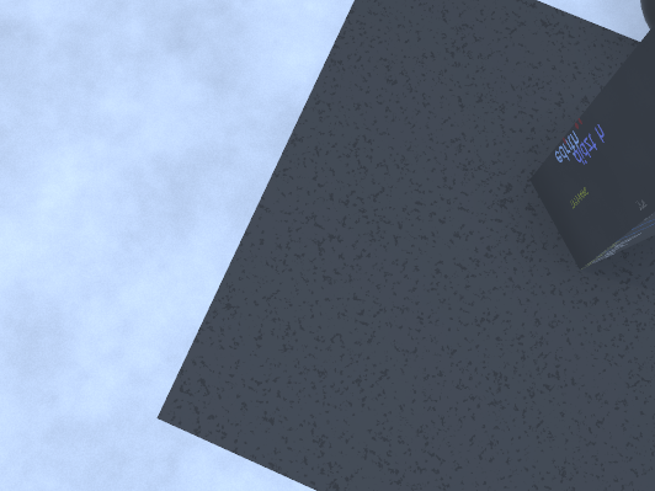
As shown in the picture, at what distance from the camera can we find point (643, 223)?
1.649ft

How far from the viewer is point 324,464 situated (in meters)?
0.55

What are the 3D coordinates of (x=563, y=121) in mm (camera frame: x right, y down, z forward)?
(139, -74, 609)

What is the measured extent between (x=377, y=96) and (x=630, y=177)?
174 millimetres

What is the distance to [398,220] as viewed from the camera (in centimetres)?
58.6

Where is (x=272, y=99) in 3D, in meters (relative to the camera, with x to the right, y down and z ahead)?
(-0.032, -0.086, 0.601)

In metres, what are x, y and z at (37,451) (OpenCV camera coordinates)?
(-0.152, 0.108, 0.540)

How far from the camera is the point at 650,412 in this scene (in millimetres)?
568

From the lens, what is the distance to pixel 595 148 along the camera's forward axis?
19.88 inches

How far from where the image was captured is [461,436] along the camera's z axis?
557 mm

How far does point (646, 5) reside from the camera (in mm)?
596

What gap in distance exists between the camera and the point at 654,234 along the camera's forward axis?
1.932ft

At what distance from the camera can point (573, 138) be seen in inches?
20.58
